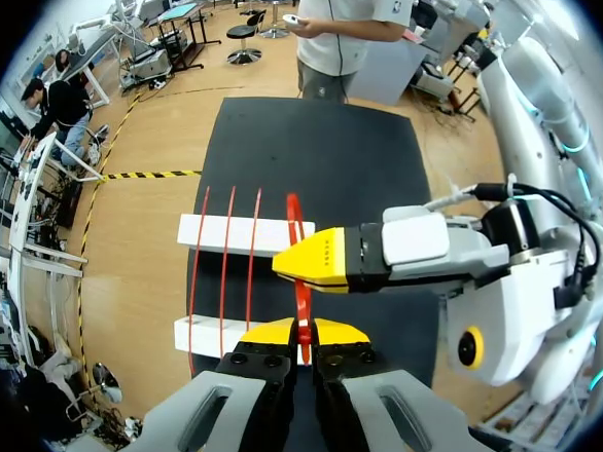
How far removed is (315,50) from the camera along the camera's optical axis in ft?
1.891

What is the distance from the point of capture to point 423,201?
1.949 ft

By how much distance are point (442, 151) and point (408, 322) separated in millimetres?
1856

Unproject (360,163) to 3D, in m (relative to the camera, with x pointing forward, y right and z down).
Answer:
(0.604, 0.172, -0.182)

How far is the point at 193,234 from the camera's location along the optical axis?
1.310ft

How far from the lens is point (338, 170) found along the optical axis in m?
0.591

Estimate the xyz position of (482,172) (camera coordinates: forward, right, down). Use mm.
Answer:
(1684, 1923, -582)

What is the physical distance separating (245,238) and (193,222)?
116 millimetres

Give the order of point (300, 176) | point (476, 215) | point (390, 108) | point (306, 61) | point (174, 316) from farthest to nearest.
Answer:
1. point (390, 108)
2. point (476, 215)
3. point (174, 316)
4. point (306, 61)
5. point (300, 176)

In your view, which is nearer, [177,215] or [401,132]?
[401,132]

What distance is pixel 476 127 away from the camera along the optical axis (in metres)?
1.893

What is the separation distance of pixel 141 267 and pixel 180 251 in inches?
13.52

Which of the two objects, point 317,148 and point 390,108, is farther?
point 390,108

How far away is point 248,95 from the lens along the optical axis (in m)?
1.582

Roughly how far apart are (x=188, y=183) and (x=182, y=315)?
87.7 cm

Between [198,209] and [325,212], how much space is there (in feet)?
1.093

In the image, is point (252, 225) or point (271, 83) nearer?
point (252, 225)

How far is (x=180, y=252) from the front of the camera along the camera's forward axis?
122.3cm

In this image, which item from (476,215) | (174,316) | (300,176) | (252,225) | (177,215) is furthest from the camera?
(476,215)

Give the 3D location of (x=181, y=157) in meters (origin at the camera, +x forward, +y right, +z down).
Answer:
(1.385, -0.890, -0.505)

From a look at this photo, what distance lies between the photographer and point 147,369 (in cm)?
97.8

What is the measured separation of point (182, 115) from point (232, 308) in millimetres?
1738

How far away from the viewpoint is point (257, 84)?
64.02 inches
